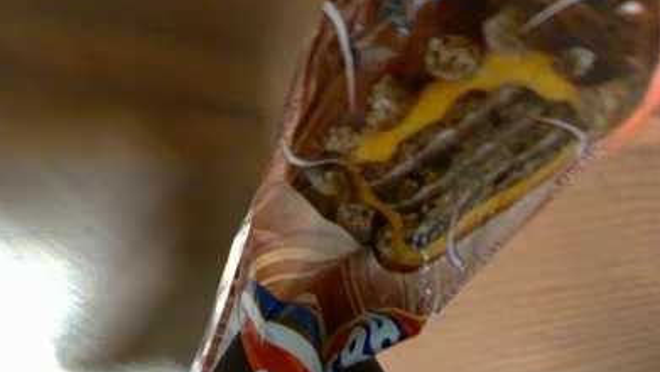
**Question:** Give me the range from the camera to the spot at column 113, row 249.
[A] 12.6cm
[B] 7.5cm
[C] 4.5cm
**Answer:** [A]

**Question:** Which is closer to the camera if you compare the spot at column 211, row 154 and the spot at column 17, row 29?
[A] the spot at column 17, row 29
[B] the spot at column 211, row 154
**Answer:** [A]

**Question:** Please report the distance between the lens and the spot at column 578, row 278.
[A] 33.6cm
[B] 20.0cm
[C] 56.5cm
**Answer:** [B]

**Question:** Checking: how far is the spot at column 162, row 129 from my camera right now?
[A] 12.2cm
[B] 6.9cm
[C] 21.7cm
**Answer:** [A]

